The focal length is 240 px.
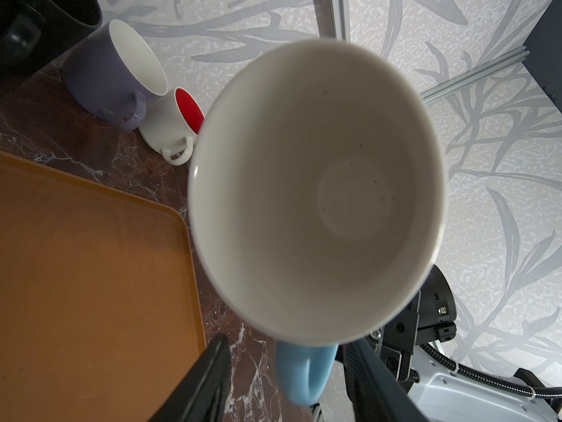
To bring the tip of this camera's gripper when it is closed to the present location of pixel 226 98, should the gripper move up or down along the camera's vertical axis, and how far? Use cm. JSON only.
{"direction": "up", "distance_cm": 8.7}

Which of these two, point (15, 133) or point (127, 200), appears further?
point (127, 200)

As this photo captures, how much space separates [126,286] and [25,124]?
0.181 metres

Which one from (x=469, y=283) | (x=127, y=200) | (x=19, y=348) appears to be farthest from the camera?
(x=469, y=283)

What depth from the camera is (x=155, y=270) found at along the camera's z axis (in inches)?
12.68

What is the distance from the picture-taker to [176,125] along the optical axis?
0.376 m

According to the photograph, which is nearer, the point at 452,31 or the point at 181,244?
the point at 181,244

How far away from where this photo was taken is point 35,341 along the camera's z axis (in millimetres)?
191

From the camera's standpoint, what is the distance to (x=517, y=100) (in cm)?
70.6

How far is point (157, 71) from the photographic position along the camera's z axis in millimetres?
348

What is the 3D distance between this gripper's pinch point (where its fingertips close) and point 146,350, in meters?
0.253

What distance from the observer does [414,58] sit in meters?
0.638

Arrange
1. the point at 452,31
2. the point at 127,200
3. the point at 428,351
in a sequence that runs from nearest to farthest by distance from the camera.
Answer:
the point at 428,351
the point at 127,200
the point at 452,31

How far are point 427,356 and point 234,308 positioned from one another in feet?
1.002

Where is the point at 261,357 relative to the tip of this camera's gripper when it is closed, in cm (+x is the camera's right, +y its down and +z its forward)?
(-4.2, 23.8, 40.6)

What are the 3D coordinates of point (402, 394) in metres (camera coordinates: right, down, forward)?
(0.032, 0.045, 0.062)

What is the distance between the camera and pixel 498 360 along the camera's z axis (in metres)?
0.593

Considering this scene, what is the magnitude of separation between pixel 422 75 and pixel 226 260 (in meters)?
0.861

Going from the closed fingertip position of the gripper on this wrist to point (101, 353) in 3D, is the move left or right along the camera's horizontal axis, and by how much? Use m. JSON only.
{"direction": "left", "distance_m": 0.172}

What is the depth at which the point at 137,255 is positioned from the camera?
0.304 metres

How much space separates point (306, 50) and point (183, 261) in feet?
1.200

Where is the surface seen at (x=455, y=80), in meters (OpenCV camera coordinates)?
(0.575, -0.401, 0.757)

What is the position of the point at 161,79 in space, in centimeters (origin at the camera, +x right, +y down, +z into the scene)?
(-17.3, -17.8, 34.7)

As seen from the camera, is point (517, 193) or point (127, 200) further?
point (517, 193)

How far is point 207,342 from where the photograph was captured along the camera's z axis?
369mm

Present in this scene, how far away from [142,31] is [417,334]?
585 millimetres

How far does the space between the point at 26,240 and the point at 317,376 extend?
0.260 meters
